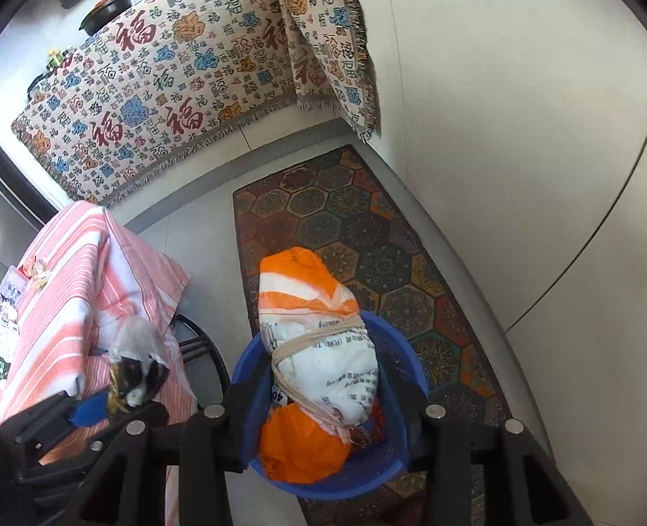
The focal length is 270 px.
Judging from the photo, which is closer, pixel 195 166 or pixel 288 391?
pixel 288 391

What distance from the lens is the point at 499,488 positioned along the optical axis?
39 mm

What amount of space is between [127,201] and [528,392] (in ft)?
4.513

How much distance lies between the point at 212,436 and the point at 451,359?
0.555 m

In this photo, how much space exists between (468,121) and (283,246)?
0.580m

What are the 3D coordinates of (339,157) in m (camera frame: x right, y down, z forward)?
(0.056, -0.388, 0.952)

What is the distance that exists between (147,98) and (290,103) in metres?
0.481

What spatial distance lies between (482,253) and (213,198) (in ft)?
3.096

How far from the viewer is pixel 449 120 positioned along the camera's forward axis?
0.360 metres

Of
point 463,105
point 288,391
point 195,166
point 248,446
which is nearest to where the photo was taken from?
point 248,446

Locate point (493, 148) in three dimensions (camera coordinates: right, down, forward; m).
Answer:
(0.227, -0.160, 0.294)

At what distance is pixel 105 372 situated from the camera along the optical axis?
0.802ft

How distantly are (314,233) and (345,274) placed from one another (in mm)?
166

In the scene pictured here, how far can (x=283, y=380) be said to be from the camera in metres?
0.089

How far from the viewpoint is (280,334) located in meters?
0.096

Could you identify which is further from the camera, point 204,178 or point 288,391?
point 204,178

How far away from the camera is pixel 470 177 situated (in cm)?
37.6

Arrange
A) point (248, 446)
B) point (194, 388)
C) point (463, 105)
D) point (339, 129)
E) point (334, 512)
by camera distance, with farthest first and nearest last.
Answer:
point (339, 129) > point (194, 388) > point (334, 512) > point (463, 105) > point (248, 446)

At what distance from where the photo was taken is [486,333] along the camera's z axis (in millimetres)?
503

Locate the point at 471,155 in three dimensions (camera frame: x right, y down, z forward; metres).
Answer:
(0.223, -0.168, 0.350)

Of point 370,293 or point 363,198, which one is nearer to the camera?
point 370,293

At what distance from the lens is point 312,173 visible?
3.043 ft

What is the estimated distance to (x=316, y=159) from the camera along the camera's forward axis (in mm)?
976
